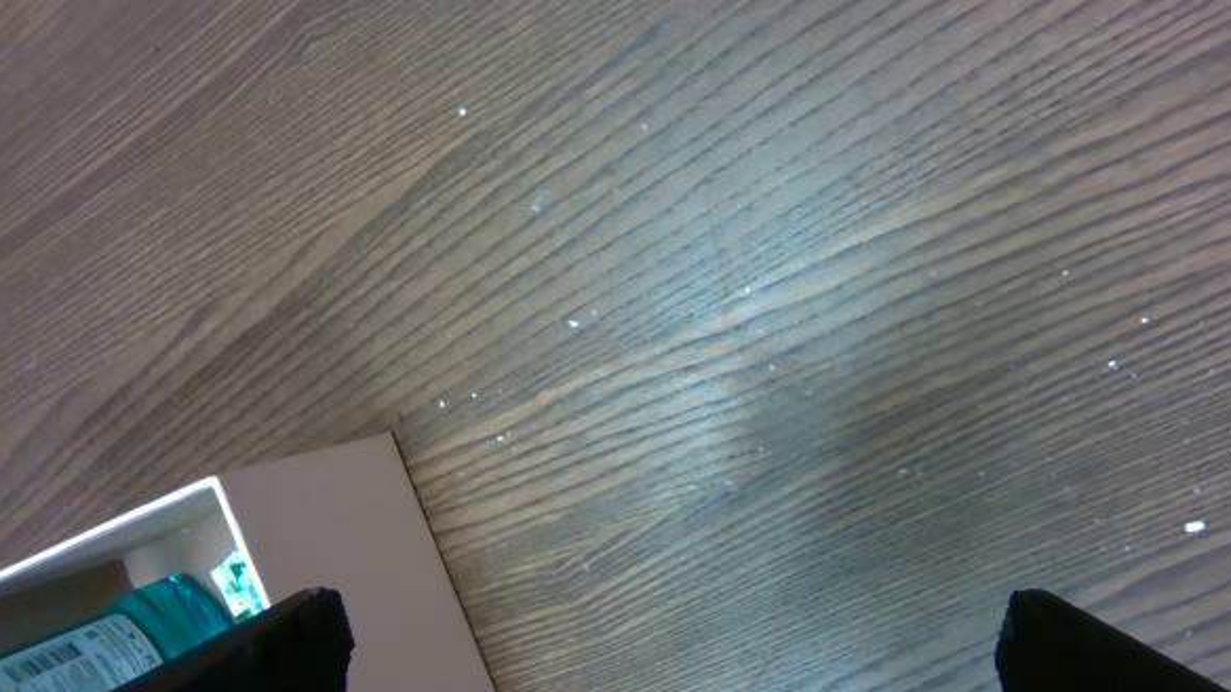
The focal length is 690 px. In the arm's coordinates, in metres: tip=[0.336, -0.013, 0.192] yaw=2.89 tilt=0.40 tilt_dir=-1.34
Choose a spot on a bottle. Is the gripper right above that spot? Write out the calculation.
Bottle: pixel (68, 667)
Spot straight below the gripper: (757, 424)
Error right in the image: about -0.286 m
Error up in the image: about -0.107 m
Image right, in the arm's axes = (cos(yaw), sin(yaw)) = (cos(2.89), sin(2.89)) = (-0.969, 0.249)
Image up, in the arm's axes = (-sin(yaw), cos(yaw)) = (-0.249, -0.969)
Move = error right * image right + error up * image up = -0.286 * (-0.969, 0.249) + (-0.107) * (-0.249, -0.969) = (0.304, 0.032) m
Target = tip + move = (0.336, -0.013) + (0.304, 0.032) = (0.640, 0.019) m
Length of the move = sqrt(0.304^2 + 0.032^2) = 0.306 m
Lined up (within 0.02 m)? 0.306 >= 0.02, so no
